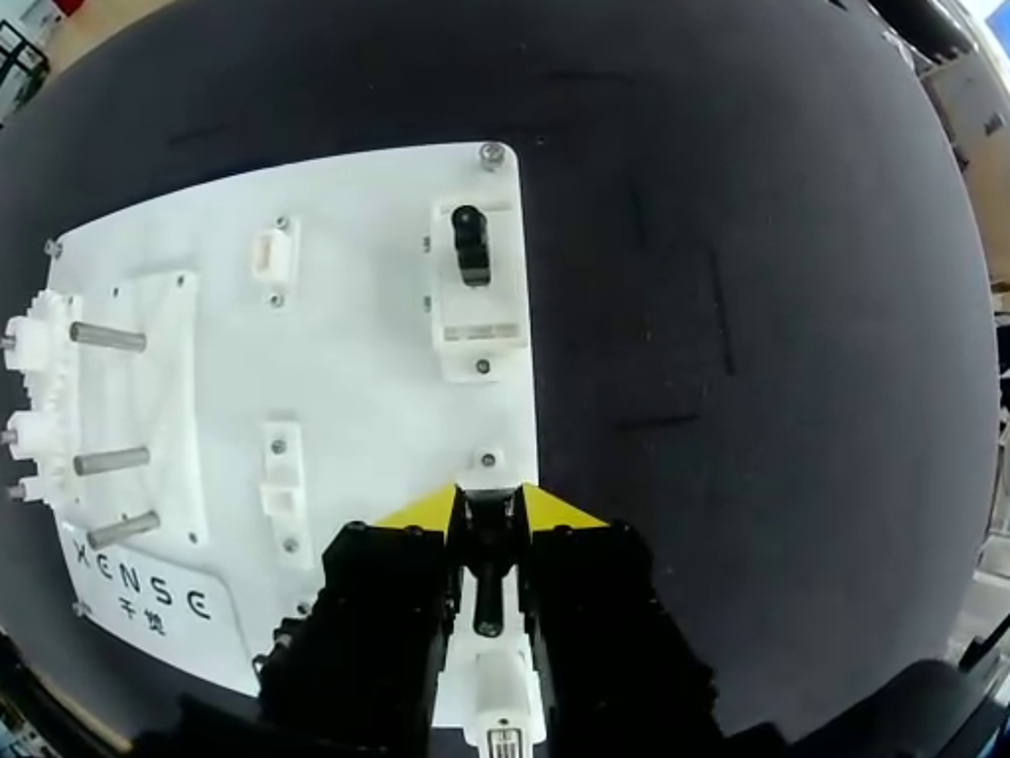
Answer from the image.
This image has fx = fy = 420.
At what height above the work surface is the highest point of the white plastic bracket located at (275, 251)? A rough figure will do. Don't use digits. twenty-three millimetres
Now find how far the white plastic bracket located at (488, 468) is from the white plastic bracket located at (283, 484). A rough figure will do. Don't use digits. seventy-eight millimetres
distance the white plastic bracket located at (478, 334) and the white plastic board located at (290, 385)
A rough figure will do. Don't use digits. seventy-six millimetres
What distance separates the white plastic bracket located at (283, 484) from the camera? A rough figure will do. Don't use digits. one hundred thirty-three millimetres
